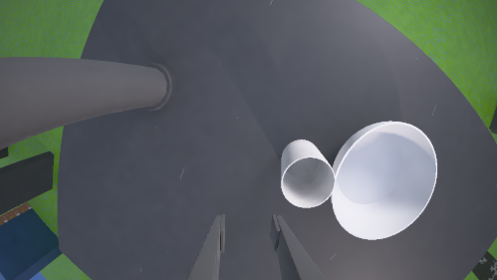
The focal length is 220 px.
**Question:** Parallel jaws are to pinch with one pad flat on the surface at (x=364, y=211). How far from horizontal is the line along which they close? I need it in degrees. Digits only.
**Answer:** 28

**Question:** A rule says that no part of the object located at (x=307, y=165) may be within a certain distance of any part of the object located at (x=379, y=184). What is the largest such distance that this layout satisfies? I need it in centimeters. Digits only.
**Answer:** 0.6

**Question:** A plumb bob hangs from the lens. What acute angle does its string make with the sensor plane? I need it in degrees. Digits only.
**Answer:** 76

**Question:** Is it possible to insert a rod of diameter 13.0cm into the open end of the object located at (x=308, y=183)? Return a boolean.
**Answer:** False

